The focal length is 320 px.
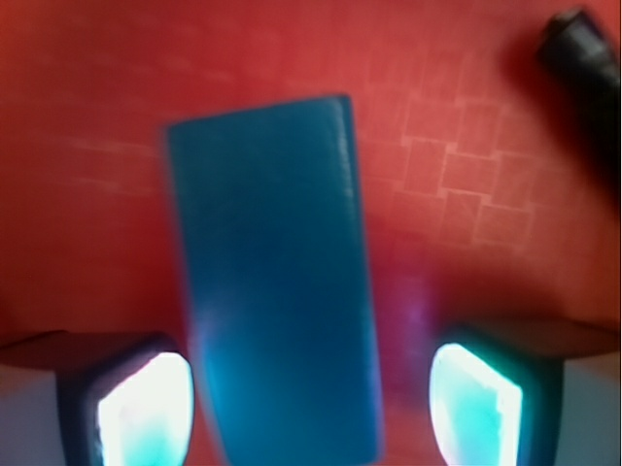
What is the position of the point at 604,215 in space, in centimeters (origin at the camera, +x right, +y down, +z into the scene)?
(7.4, -0.5, 6.9)

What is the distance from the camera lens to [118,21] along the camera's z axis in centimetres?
7.2

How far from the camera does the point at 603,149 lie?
66 millimetres

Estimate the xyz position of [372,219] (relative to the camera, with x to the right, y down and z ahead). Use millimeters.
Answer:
(18, -4, 74)

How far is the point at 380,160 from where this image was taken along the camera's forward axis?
2.83 inches

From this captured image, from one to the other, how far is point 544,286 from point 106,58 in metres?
0.12

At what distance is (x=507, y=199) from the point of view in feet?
0.23

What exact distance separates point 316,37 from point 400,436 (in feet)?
0.33

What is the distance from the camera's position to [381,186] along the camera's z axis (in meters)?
0.07

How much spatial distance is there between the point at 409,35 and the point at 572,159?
0.05 m

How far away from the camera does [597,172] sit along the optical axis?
0.222 ft

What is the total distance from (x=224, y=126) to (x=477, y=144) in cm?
5.5

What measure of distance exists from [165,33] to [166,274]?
0.06 metres

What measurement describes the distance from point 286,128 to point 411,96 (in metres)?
0.03

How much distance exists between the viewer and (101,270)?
3.16 inches

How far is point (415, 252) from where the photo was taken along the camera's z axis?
0.243 feet

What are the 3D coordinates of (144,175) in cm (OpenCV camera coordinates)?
(-3.6, -1.5, 7.6)

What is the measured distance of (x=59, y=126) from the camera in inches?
2.98
